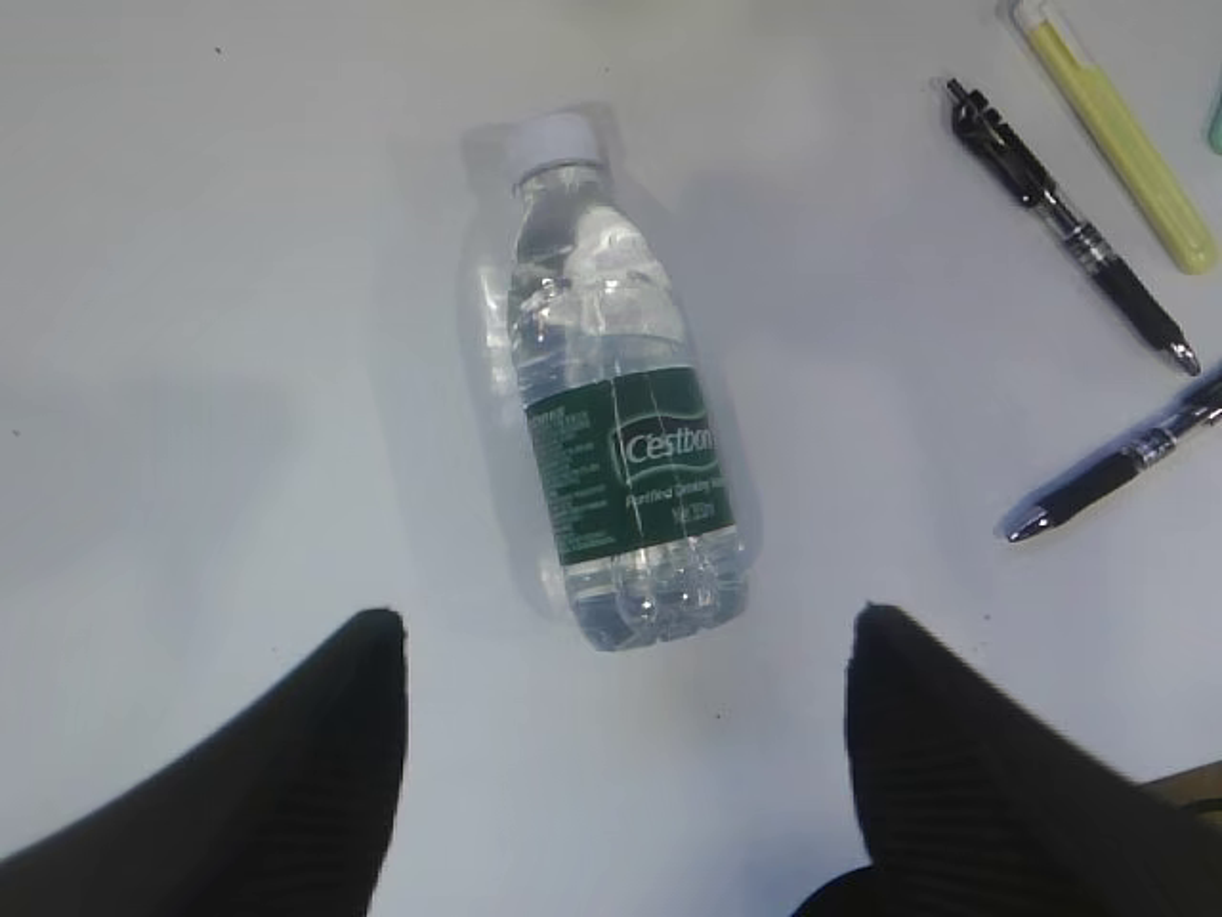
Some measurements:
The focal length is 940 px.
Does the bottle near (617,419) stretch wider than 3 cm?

Yes.

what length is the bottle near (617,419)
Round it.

17 cm, roughly.

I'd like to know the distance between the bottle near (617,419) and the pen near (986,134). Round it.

My estimate is 19 cm.

